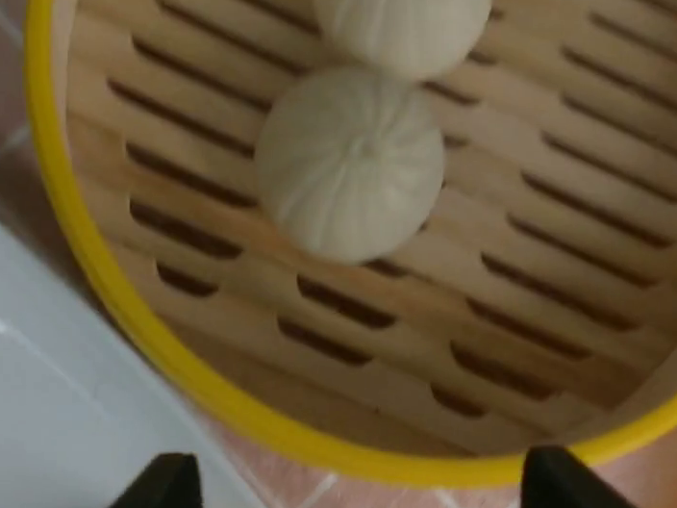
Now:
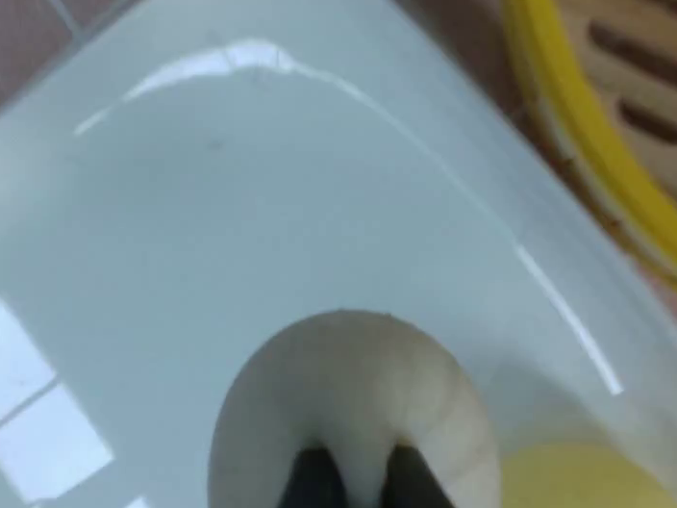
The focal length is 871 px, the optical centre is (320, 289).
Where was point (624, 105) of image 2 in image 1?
[160, 268]
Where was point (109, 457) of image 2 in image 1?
out of view
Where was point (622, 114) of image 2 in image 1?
[159, 276]
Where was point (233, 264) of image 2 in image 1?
out of view
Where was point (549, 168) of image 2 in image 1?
[108, 326]
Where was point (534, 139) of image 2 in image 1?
[96, 303]
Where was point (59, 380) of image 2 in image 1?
out of view
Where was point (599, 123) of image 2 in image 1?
[116, 279]
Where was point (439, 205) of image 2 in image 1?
[17, 367]
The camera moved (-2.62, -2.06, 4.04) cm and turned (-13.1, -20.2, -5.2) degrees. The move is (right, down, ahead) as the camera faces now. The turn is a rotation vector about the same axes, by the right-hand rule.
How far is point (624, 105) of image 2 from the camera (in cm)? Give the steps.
In image 1: (160, 268)
Lens distortion: small
Without the rotation = (160, 268) rotated by (13.1, 20.2, 5.2) degrees = (483, 62)
Disparity in x = 483 - 624 = -141 px
Pixels from centre = 483 - 320 = 163 px
Depth = (focal length * move right - pixels from centre * move ahead) / disparity = (871 * (-2.62) - 163 * 4.04) / (-141) = (-2282.02 - 658.52) / (-141) = -2940.54 / (-141) = 20.9 cm
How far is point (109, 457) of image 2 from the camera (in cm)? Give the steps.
In image 1: out of view, so can't triangulate
Depth by eye ≈ 26.0 cm
